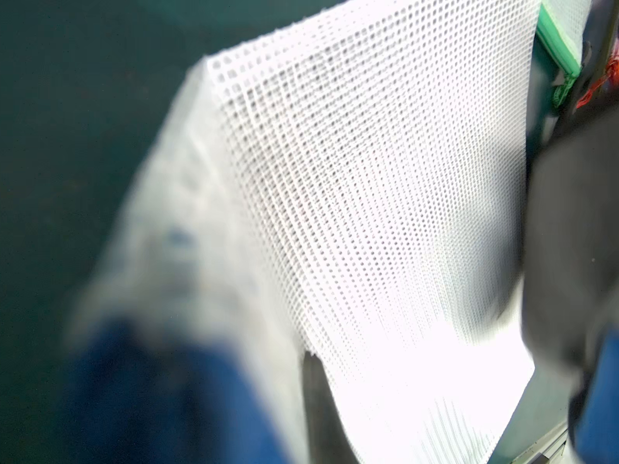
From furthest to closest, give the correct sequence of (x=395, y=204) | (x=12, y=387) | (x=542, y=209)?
(x=542, y=209), (x=395, y=204), (x=12, y=387)

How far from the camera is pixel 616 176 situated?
11.5 centimetres

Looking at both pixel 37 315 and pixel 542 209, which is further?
pixel 542 209

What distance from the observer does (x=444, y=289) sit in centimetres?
13.2

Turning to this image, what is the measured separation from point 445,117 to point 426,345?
10.2 cm

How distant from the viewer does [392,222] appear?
0.103 metres

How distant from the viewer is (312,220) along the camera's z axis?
84 millimetres

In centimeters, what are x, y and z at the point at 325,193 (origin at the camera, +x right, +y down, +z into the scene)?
(0.5, -1.2, 8.4)

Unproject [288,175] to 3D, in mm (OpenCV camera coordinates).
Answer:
(-6, -16, 76)

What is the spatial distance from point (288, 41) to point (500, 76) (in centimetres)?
11.2

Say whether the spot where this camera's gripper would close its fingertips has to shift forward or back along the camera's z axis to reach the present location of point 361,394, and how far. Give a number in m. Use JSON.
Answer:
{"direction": "forward", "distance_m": 0.022}

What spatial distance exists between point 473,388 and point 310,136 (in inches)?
7.31

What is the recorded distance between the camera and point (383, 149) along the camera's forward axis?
90 mm

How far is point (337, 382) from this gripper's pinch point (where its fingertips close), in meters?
0.020

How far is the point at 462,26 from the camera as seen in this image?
0.097 m

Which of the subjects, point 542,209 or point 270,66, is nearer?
point 270,66

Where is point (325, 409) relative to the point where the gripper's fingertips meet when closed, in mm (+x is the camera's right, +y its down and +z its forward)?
(5, -5, -27)

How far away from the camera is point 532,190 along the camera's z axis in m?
0.151

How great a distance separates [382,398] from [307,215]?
9.6 cm

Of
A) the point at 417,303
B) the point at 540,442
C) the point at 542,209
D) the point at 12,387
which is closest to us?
the point at 12,387

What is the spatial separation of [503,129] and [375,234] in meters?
0.096

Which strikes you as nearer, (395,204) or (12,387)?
(12,387)

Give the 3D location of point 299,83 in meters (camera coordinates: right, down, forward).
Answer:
(-0.003, -0.038, 0.070)

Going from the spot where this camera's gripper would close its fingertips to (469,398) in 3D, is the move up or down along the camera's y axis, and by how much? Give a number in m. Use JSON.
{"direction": "down", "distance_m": 0.052}

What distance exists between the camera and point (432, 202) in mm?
112

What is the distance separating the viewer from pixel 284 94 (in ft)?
0.226

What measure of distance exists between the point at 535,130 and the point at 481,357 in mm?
137
